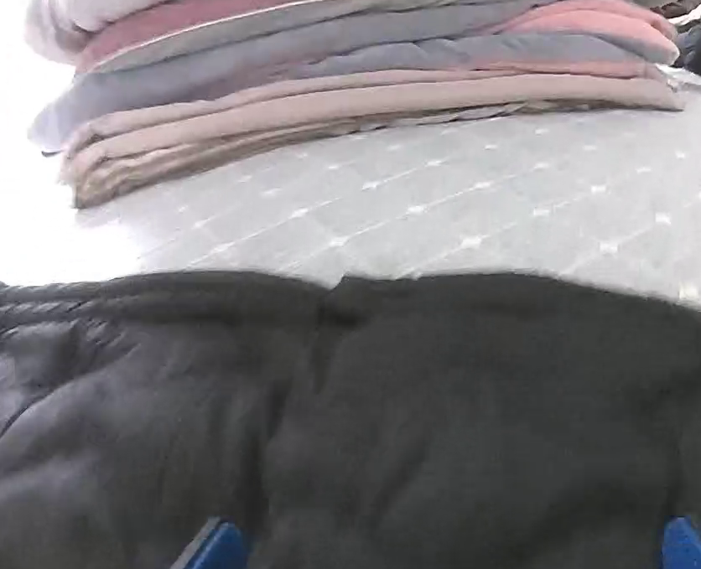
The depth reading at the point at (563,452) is 19 cm.
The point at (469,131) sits 61 cm from the camera.
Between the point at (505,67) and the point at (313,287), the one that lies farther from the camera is the point at (505,67).
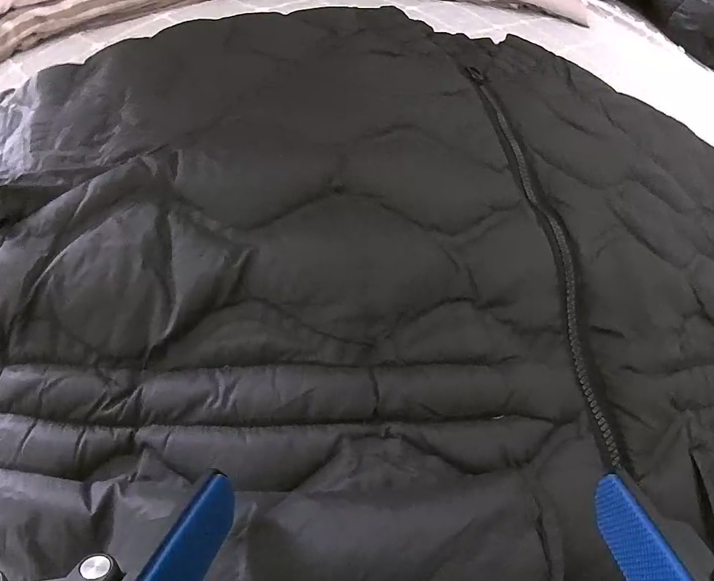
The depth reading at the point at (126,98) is 21 cm.
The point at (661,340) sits 21 cm from the camera.
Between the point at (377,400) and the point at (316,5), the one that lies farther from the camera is the point at (316,5).
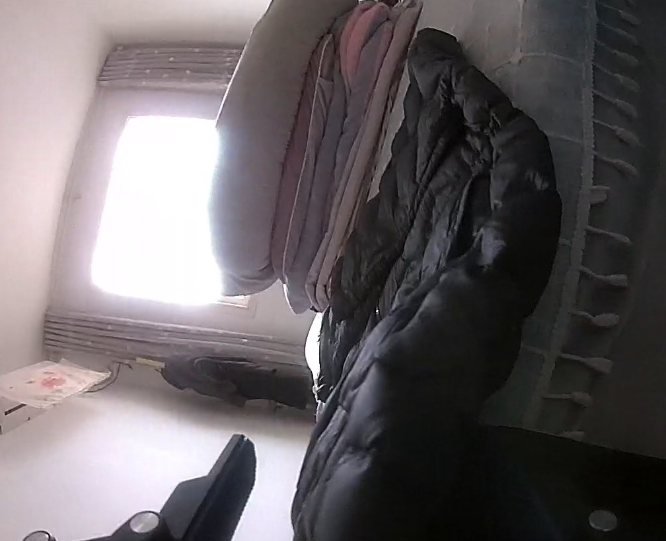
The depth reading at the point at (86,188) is 291 cm.
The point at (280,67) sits 94 cm from the camera.
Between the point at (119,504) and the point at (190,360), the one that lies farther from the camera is the point at (190,360).
